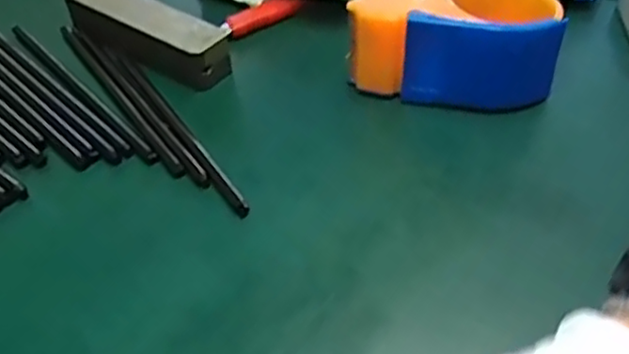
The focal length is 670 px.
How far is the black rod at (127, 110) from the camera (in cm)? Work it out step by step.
Edges: (64, 27), (181, 176)
Physical size ≈ 12.0 cm
Size in pixels = √((181 - 64)² + (176 - 27)²) = 189 px
Depth = focal length × physical size / size in pixels = 670 × 12.0 / 189 = 42.5 cm
